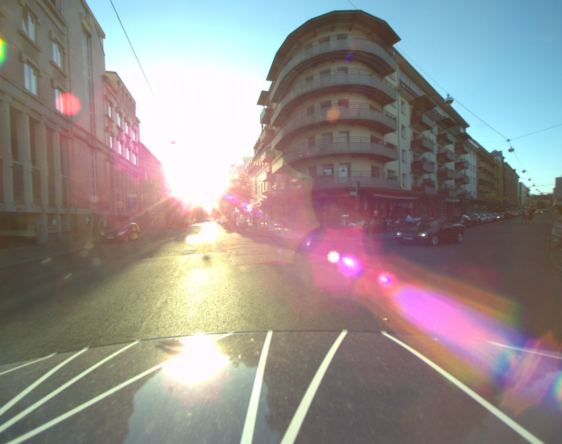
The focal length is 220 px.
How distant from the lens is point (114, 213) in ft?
77.4

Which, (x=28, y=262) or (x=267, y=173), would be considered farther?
(x=267, y=173)

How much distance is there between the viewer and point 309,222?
2112 centimetres

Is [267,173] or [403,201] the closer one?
[403,201]

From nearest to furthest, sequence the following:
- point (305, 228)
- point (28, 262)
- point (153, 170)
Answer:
point (28, 262) < point (305, 228) < point (153, 170)

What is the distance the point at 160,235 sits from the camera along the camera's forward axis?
24891 mm

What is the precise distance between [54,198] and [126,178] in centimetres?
1389

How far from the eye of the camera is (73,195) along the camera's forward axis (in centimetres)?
1632

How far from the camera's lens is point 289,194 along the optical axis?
21415 mm

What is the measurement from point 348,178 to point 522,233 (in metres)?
14.8

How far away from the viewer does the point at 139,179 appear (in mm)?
31710

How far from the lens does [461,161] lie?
147ft

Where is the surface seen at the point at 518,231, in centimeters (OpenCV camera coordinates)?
(2131, 84, 2100)

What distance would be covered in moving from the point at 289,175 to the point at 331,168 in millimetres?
5599

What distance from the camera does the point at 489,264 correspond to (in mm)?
8018

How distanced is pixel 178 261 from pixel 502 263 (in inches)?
459

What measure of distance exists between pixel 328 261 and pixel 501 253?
819 cm

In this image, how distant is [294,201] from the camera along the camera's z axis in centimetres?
2356

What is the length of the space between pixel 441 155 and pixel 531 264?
31.4 m

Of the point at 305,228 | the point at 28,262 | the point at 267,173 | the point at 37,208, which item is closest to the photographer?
the point at 28,262

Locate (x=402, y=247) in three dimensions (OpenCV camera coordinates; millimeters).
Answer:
(6391, 1338, 12064)

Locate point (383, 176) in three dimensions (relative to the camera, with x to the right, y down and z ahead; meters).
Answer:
(10.01, -4.50, 22.37)

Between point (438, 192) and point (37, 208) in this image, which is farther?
point (438, 192)
